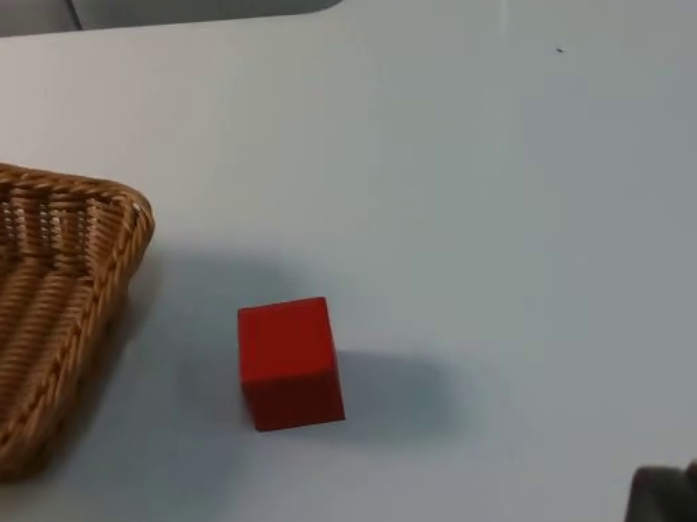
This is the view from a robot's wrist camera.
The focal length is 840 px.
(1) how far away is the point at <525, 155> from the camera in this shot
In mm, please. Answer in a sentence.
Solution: Judging by eye, the point at <525, 155> is 591 mm from the camera.
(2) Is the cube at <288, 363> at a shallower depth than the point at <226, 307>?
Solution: Yes
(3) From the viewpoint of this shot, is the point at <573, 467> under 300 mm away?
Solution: No
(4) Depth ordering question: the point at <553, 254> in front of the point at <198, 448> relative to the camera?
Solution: No
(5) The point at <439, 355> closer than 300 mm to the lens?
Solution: No
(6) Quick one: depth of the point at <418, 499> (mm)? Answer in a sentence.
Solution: Judging by eye, the point at <418, 499> is 414 mm from the camera.
